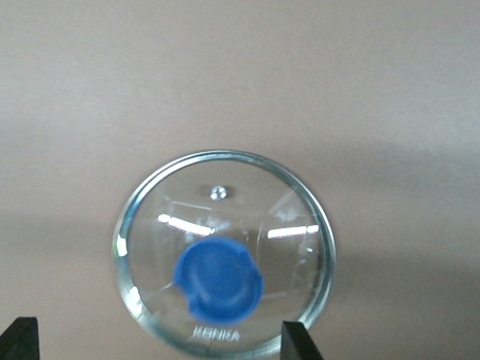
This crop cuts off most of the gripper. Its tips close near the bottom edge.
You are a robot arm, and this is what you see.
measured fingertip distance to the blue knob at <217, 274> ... 0.11 metres
